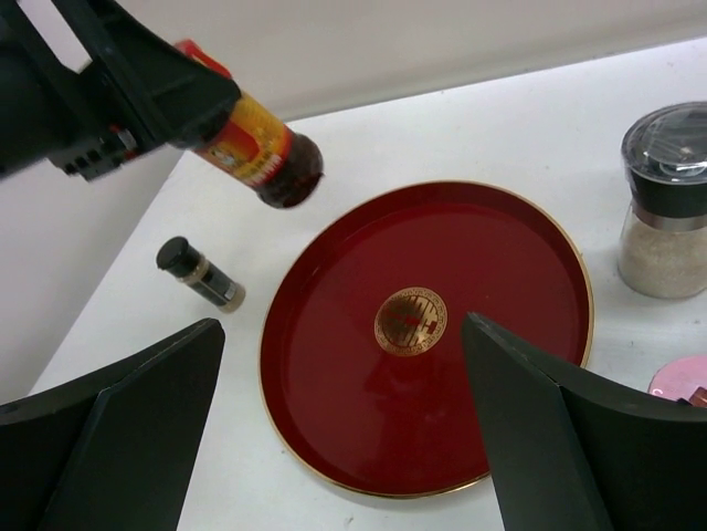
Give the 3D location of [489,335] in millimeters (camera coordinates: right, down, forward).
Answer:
(37, 18, 119)

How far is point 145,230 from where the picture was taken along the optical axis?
0.72m

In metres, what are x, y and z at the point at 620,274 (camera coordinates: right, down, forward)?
(0.211, 0.004, 0.343)

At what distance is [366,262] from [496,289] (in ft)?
0.47

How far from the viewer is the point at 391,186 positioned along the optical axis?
517 mm

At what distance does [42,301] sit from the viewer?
69.1 cm

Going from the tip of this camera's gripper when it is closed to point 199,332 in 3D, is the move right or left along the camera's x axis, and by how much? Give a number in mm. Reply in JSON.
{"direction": "left", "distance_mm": 41}

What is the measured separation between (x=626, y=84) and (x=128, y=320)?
67.4 cm

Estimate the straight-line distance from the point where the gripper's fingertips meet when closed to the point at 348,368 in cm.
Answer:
26.1

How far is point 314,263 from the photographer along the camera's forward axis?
0.48 meters

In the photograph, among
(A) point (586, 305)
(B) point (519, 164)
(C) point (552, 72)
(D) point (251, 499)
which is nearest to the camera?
(A) point (586, 305)

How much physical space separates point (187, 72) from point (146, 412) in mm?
216

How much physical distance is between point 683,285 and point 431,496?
228mm

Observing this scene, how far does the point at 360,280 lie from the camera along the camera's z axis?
0.45 meters

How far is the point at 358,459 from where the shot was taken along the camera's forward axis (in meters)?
0.35

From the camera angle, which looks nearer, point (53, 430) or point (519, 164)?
point (53, 430)

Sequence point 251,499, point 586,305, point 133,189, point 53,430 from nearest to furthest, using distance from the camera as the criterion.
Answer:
point 53,430, point 586,305, point 251,499, point 133,189

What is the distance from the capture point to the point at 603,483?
65 millimetres

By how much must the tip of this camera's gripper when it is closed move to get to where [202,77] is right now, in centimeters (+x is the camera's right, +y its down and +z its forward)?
(-8.5, -13.2, 10.6)

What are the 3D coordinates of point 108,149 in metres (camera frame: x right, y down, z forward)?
(-0.130, -0.063, 0.227)

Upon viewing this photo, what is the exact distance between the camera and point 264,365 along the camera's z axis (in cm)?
42.2

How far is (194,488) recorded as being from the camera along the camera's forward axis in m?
0.41

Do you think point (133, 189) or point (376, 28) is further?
point (133, 189)

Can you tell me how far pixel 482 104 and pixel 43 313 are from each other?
0.73m

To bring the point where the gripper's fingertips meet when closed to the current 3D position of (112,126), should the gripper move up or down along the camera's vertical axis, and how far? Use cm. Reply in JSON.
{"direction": "up", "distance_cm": 9.4}

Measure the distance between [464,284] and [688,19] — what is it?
1.263ft

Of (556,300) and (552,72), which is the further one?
(552,72)
